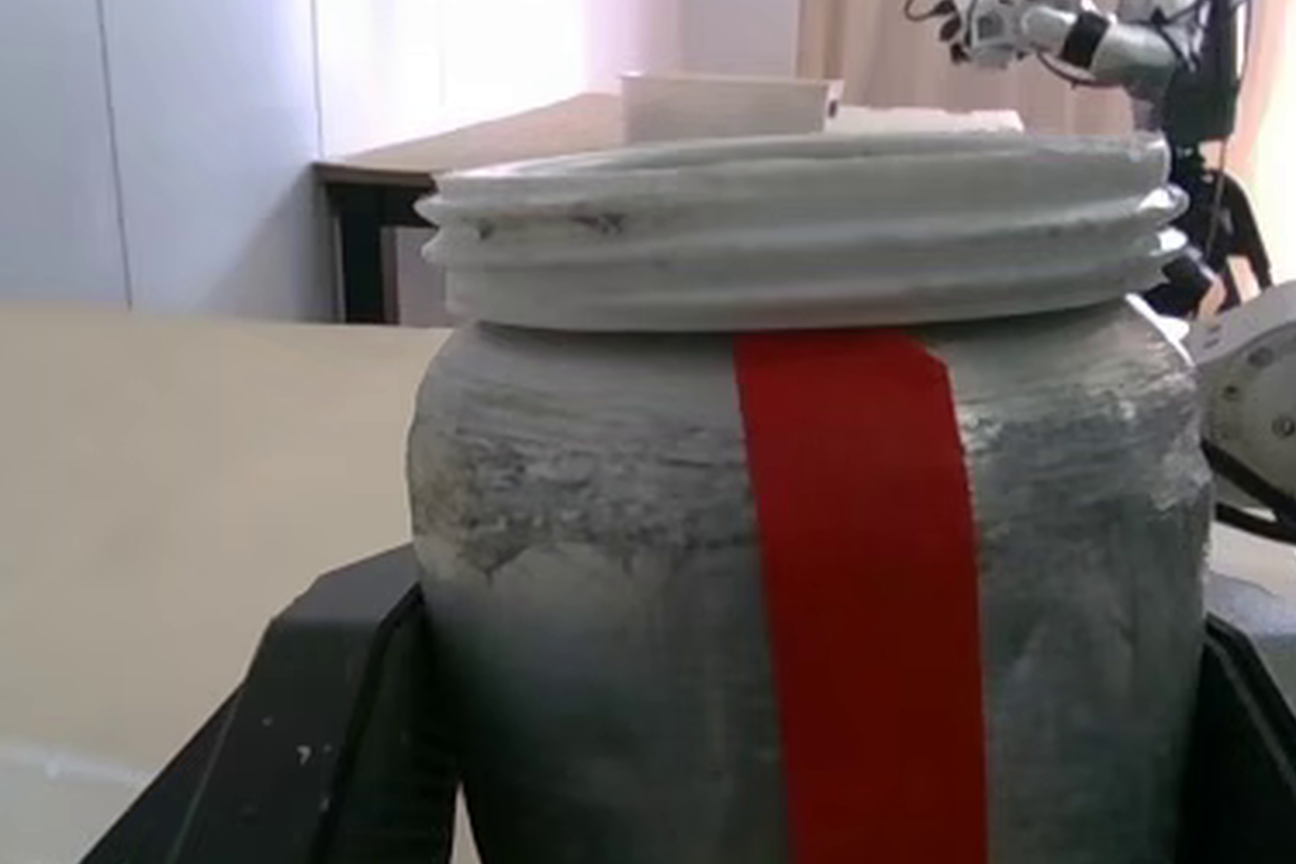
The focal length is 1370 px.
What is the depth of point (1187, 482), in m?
0.072
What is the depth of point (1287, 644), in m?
0.075
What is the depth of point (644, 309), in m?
0.069
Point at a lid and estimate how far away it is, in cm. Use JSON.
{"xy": [903, 226], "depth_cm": 6.8}
